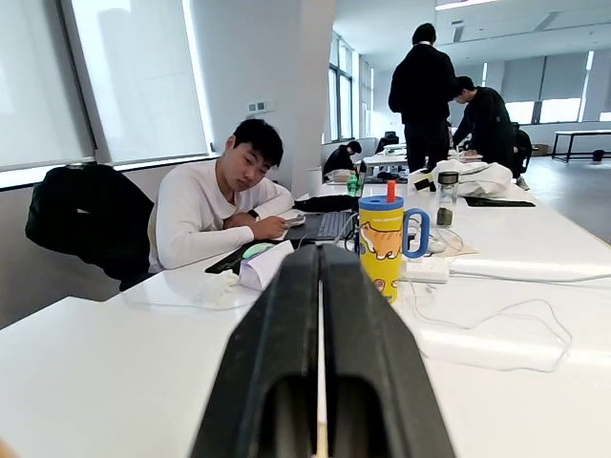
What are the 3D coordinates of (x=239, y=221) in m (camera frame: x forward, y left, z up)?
(1.161, 0.286, 0.083)

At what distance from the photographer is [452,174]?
0.944 m

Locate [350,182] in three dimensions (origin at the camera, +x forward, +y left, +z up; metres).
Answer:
(1.471, -0.205, 0.304)

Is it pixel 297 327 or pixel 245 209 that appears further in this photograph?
pixel 245 209

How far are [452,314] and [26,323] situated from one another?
86.7cm

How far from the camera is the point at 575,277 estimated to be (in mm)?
619

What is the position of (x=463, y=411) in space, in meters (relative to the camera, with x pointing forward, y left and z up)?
(0.347, -0.183, -0.202)

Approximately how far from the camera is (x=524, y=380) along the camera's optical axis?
38.2 centimetres

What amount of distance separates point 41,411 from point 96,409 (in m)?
0.080

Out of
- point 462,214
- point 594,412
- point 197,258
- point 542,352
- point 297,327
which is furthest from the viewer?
point 462,214

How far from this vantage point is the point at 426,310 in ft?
1.802

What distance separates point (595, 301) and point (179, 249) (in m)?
0.960

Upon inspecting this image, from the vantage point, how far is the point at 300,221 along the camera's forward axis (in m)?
1.137

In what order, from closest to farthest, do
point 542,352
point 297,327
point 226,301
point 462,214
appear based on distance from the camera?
1. point 297,327
2. point 542,352
3. point 226,301
4. point 462,214

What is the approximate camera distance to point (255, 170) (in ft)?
3.478

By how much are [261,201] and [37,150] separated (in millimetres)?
1237

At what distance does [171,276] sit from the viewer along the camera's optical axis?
79.7cm

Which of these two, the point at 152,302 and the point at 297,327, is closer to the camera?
the point at 297,327

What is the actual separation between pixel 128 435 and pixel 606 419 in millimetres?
556

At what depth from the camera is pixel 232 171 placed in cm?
106.1

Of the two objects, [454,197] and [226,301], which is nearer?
[226,301]

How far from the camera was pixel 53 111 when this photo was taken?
5.053ft

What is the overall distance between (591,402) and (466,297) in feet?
0.842
